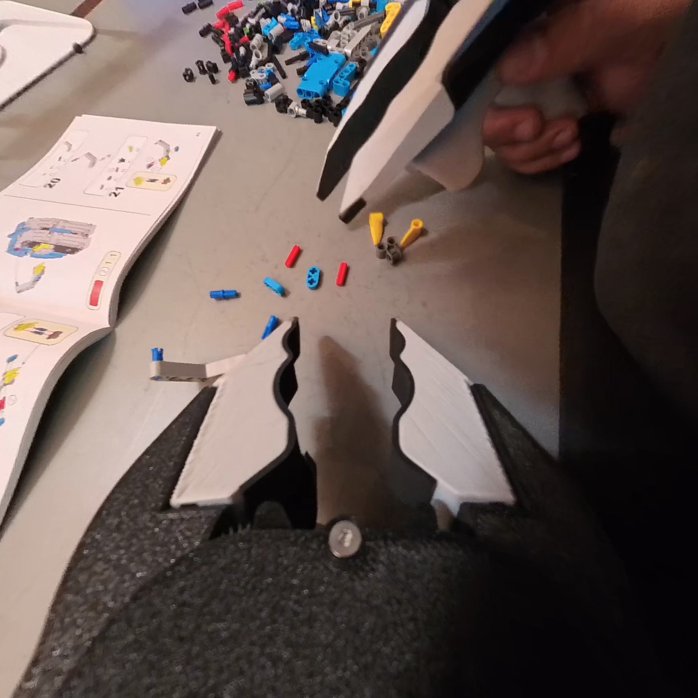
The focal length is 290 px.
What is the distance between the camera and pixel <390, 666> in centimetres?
3.9 cm.
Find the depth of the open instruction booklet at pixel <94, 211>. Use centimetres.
20.5 cm.
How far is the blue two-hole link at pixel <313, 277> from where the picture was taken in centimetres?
18.5 cm.
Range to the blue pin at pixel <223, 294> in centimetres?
18.2 cm.
